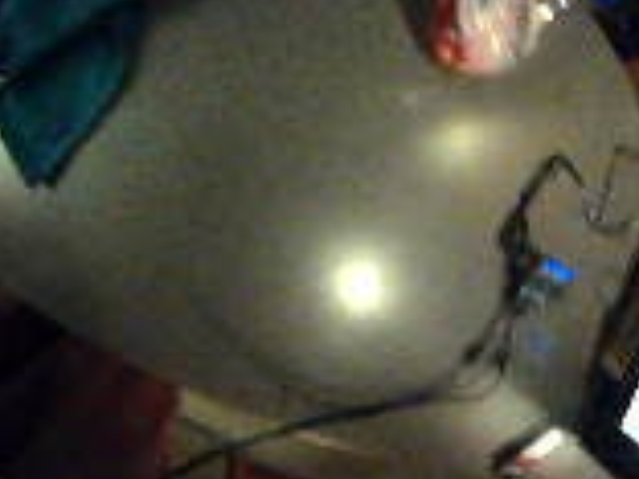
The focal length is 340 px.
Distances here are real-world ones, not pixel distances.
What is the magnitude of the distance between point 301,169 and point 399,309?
161 mm

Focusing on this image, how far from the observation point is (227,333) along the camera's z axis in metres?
0.290

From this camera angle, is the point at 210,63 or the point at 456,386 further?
the point at 456,386

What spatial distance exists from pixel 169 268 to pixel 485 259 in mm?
308

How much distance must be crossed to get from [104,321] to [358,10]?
0.367 meters

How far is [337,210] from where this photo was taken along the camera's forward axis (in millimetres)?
286

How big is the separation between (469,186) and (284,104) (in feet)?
0.615

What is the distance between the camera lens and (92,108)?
0.740 ft

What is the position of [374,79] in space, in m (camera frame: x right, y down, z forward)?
(0.049, -0.138, 0.268)

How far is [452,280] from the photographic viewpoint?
12.72 inches

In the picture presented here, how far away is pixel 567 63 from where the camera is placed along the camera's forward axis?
29.6 centimetres

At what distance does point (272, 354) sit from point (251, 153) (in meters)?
0.183

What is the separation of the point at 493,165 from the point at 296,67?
0.210 metres

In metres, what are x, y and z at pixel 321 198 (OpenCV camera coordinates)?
(0.002, -0.034, 0.281)

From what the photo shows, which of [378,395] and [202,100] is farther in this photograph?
[378,395]

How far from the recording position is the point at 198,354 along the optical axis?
0.950 ft

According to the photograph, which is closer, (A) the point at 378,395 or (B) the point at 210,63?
(B) the point at 210,63

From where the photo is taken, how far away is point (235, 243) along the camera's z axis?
0.276m

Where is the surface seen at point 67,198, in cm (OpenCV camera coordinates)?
(-22.0, -3.9, 23.8)

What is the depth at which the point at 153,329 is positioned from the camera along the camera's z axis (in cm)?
27.7

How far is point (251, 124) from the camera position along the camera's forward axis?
0.259 m
